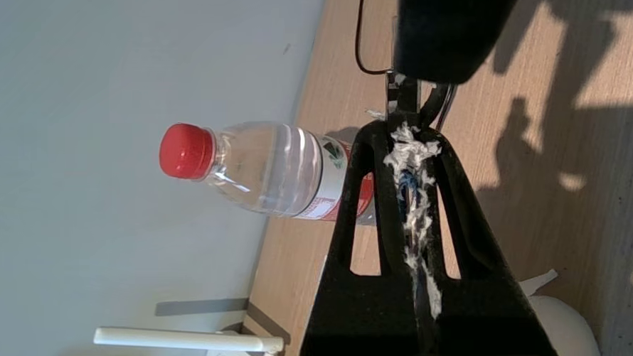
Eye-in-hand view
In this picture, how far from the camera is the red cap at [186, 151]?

27.5 centimeters.

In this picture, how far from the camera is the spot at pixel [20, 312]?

40.8 centimeters.

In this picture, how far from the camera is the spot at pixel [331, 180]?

32.5 centimeters.

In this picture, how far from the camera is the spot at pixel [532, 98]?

33.6 centimeters.

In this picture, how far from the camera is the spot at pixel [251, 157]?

29.7 centimeters.

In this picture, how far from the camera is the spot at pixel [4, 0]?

35.8 centimeters.

